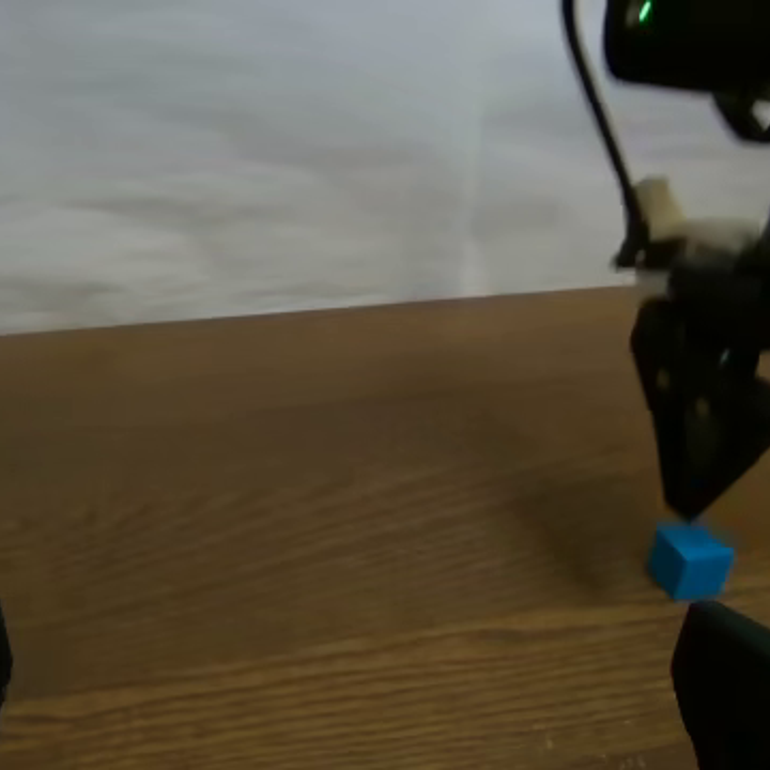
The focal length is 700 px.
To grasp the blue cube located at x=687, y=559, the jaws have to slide right.
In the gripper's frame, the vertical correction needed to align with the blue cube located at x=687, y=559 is 5.7 inches down.
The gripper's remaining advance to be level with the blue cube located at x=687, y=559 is 7.7 inches.
